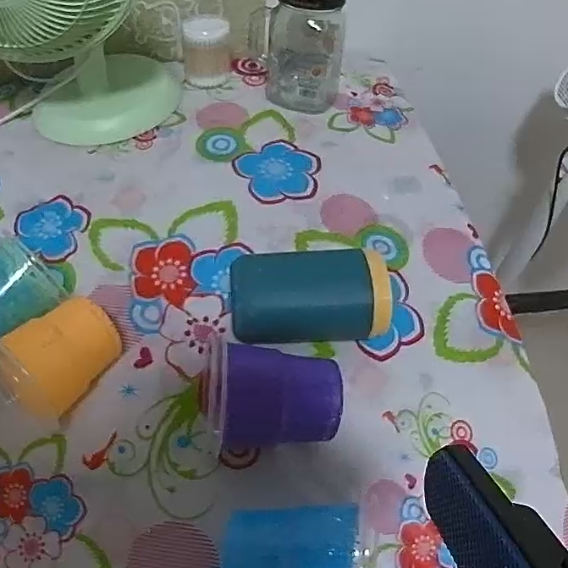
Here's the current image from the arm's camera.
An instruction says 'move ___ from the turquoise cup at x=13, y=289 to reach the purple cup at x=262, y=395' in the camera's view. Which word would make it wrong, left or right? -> left
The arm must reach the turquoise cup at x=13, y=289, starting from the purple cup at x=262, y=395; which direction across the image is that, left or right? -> left
